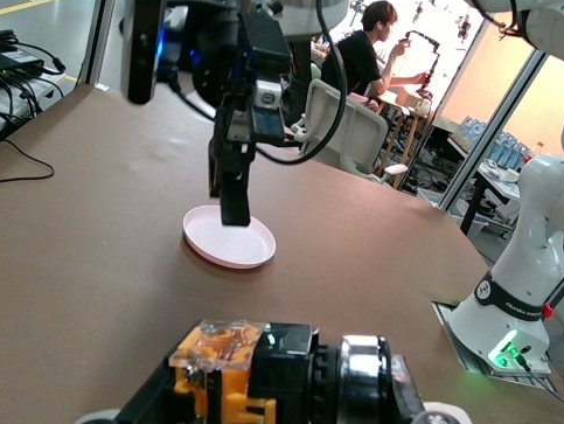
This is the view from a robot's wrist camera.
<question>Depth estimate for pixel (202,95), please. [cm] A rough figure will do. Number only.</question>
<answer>42</answer>
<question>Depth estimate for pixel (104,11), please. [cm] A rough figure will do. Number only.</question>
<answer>124</answer>
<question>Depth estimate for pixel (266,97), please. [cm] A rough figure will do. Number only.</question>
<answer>36</answer>
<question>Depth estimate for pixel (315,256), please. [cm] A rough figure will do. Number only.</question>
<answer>100</answer>
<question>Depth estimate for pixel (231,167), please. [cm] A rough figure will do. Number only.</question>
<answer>42</answer>
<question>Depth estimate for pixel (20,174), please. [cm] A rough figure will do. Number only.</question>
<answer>86</answer>
